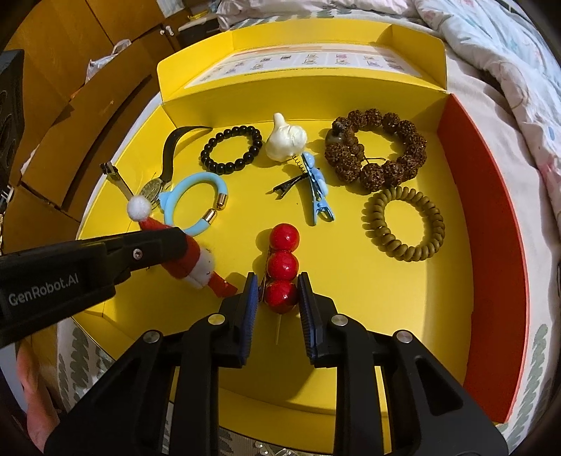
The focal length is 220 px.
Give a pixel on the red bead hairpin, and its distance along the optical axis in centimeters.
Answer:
(282, 263), 12.2 centimeters

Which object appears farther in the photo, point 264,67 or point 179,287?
point 264,67

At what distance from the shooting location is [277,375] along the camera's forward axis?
0.360 ft

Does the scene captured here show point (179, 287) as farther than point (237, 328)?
Yes

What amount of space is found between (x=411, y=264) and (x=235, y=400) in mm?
140

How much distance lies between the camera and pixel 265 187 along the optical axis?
17.4cm

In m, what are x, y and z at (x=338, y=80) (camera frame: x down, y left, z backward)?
(-0.133, -0.057, -0.163)

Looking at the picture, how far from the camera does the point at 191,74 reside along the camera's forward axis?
24.4 centimetres

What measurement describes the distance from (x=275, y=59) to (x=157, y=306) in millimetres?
304

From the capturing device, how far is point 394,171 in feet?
0.438

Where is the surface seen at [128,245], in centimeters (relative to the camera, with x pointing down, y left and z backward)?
(0.9, 6.6, -8.0)

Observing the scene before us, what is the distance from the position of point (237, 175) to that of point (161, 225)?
0.095 m

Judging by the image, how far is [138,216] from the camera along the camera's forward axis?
0.315 feet

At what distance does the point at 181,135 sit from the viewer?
0.645 ft

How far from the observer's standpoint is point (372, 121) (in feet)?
0.566

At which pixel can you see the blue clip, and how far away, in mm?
(317, 189), 148 mm

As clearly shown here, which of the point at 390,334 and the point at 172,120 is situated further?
the point at 172,120

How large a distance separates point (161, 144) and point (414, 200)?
0.277 metres

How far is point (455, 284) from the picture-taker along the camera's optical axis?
0.106 m
